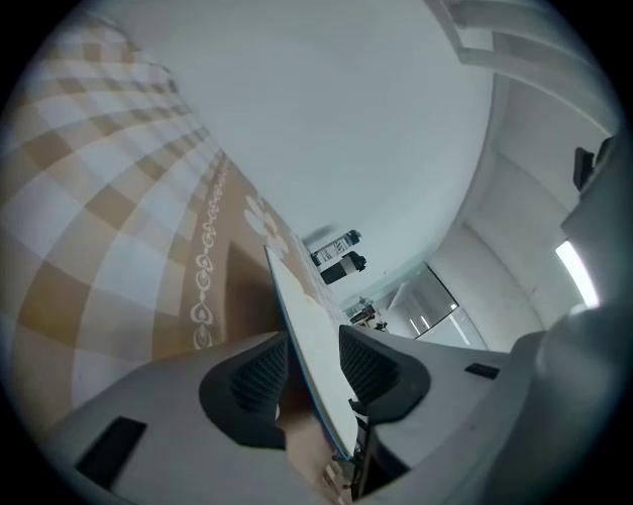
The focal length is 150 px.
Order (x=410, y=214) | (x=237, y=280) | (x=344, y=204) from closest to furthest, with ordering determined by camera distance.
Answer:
(x=237, y=280), (x=344, y=204), (x=410, y=214)

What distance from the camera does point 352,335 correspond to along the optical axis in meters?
0.094

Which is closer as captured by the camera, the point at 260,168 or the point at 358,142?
the point at 260,168

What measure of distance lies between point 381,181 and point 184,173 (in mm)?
727

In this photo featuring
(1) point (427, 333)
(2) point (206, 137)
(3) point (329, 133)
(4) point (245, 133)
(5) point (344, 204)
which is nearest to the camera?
(2) point (206, 137)

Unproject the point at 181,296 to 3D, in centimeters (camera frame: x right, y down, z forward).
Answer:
(-9.9, 3.3, 8.7)

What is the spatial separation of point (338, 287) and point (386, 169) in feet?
3.649

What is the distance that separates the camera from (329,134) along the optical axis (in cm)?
40.9

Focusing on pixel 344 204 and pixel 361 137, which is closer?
pixel 361 137

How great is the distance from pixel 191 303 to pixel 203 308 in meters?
0.011

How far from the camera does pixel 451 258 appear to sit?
225.1 cm

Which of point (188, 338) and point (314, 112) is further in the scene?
point (314, 112)

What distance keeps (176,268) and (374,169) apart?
2.301 feet

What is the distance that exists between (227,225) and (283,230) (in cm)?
29.6

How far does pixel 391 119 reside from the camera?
419 millimetres

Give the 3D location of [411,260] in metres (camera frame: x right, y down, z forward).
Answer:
(1.323, 0.114, 1.924)

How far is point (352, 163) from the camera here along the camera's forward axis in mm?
522

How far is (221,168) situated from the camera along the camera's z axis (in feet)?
0.870

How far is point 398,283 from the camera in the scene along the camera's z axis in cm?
230.2

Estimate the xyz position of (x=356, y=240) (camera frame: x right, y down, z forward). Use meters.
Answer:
(0.191, -0.057, 0.703)

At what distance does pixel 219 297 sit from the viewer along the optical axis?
0.404 ft

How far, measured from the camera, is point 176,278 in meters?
0.090

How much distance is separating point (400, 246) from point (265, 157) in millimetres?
1354
